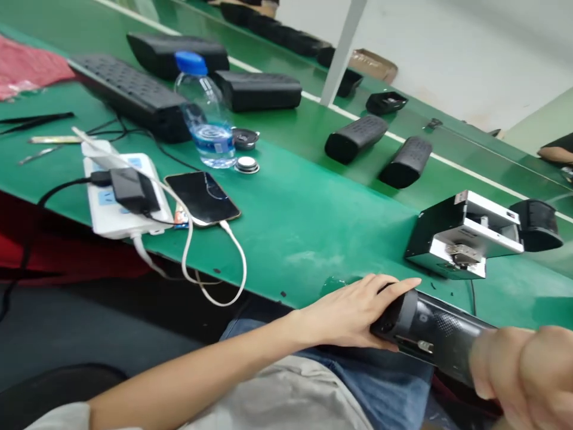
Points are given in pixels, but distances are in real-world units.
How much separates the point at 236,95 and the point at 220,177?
13.04 inches

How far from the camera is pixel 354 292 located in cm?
27.4

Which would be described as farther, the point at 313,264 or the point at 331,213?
the point at 331,213

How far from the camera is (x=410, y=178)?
423 millimetres

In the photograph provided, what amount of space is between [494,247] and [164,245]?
59.8 cm

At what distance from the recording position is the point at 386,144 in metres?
0.624

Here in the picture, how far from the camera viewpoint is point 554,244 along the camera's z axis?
1.095 ft

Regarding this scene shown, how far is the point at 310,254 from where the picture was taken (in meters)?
0.352

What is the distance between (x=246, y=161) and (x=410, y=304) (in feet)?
1.491

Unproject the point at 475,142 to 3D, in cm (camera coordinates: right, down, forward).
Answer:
(109.0, -56.6, 85.2)

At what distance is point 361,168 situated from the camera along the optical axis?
522 mm

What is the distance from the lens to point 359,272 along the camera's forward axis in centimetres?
33.9

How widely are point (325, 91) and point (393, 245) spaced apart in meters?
0.732

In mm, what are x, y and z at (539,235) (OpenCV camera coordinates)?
(667, 73, 343)

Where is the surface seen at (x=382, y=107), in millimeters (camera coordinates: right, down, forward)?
(427, -642, 756)

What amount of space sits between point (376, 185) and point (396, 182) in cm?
5.7

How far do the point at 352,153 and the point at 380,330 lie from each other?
0.484m

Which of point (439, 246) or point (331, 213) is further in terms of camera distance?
point (331, 213)

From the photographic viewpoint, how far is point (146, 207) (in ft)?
1.090

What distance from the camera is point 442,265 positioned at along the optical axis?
0.305 metres
